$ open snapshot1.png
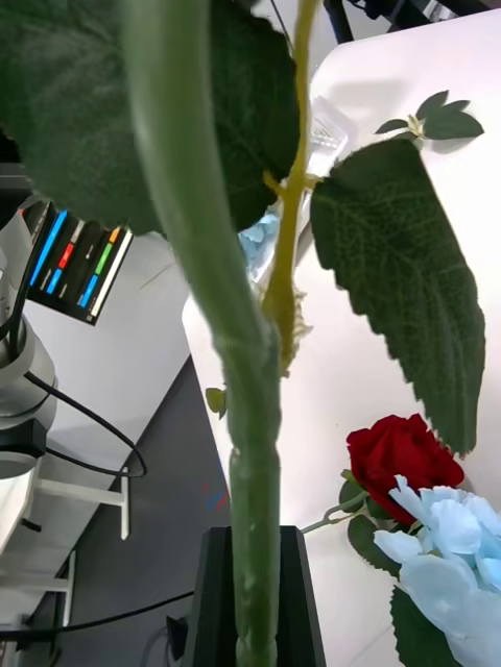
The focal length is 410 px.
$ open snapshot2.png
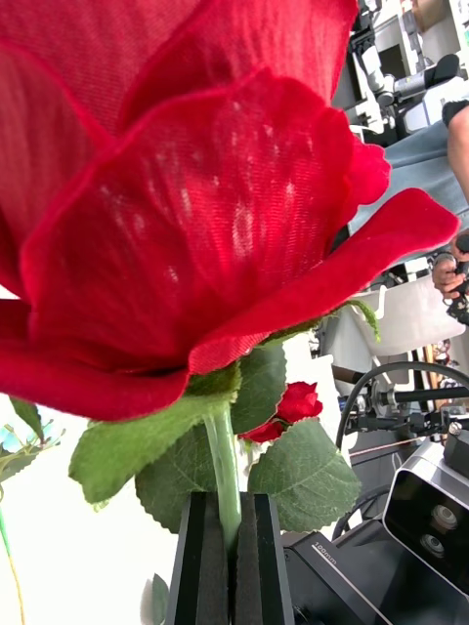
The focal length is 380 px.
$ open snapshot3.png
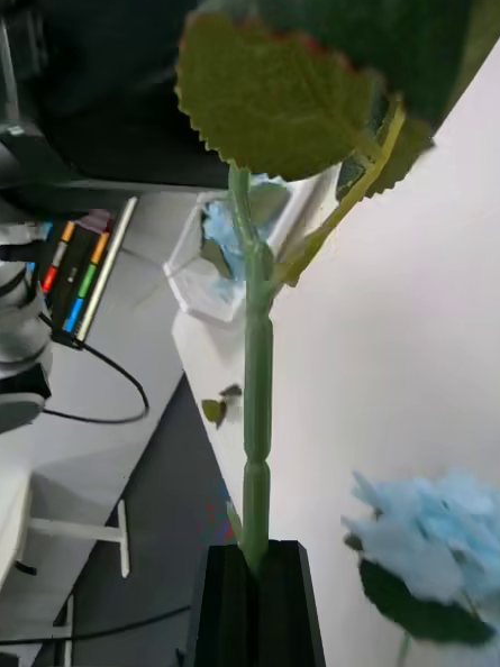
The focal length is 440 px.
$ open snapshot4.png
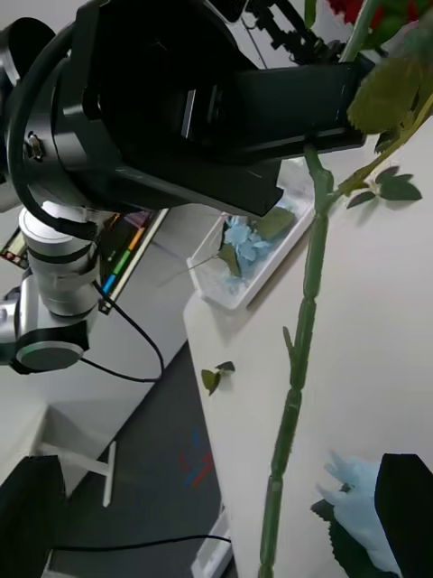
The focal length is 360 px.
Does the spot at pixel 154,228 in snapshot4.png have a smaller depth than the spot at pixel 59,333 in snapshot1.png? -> Yes
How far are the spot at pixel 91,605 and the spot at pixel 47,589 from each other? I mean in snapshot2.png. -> About 0.06 m
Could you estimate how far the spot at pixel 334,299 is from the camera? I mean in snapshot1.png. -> About 0.57 m
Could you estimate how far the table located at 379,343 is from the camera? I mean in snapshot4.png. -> About 0.49 m
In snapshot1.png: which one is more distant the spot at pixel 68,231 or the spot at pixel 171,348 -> The spot at pixel 171,348
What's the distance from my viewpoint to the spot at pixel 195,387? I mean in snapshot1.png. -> About 2.78 m
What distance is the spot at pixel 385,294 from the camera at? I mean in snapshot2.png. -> About 1.88 m
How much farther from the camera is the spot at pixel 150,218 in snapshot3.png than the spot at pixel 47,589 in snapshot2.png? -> 2.08 m
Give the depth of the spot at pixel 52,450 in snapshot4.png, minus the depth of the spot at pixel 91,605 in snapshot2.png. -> 2.45 m
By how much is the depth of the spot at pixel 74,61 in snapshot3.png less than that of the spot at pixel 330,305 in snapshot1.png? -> 0.44 m
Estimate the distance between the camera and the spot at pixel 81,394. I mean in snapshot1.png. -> About 2.85 m
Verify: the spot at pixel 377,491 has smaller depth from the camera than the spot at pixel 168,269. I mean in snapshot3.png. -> Yes
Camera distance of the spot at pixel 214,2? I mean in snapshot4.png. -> About 0.17 m
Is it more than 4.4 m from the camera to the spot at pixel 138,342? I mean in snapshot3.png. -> No
